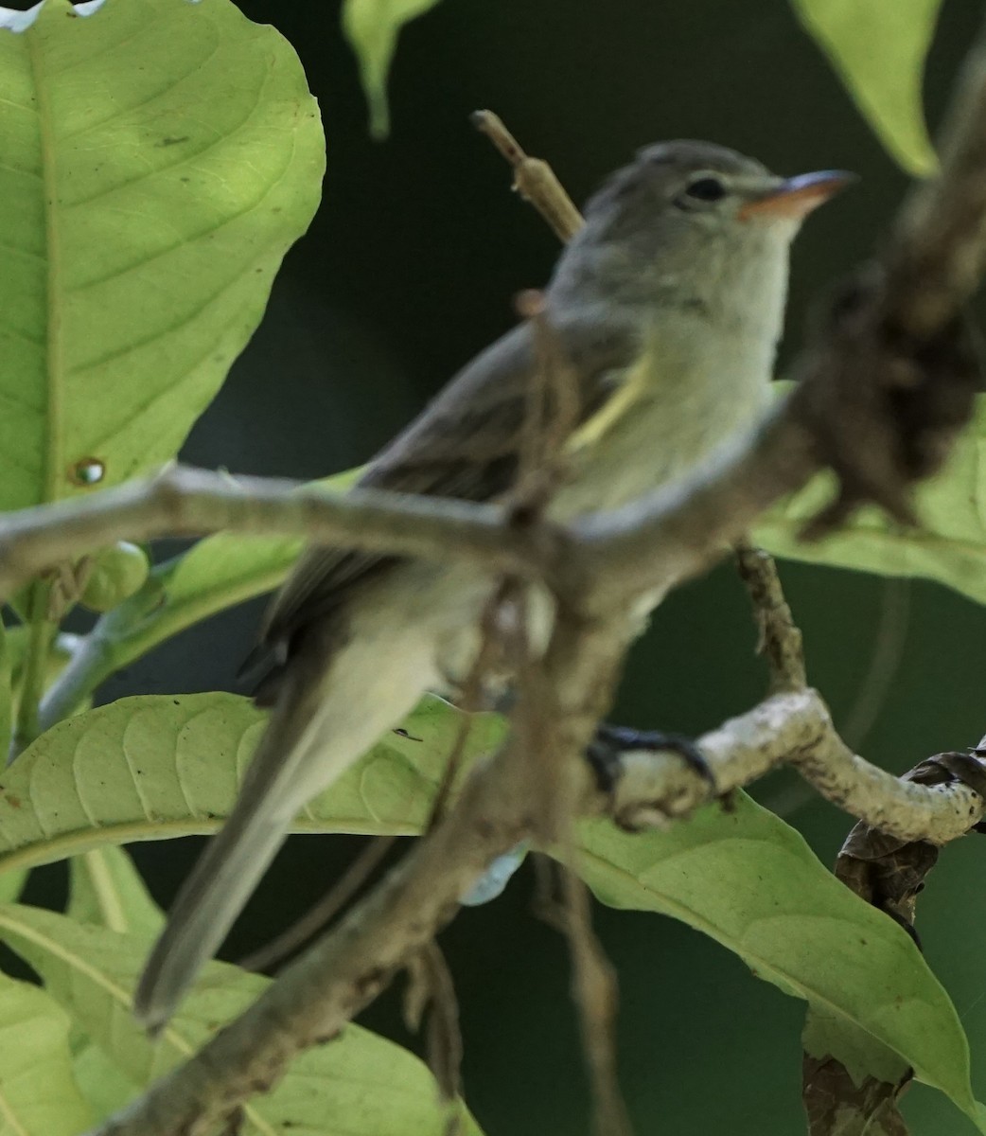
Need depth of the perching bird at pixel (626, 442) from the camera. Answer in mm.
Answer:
Approximately 213 millimeters
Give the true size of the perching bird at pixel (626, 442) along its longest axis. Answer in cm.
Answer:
Approximately 10.6 centimeters
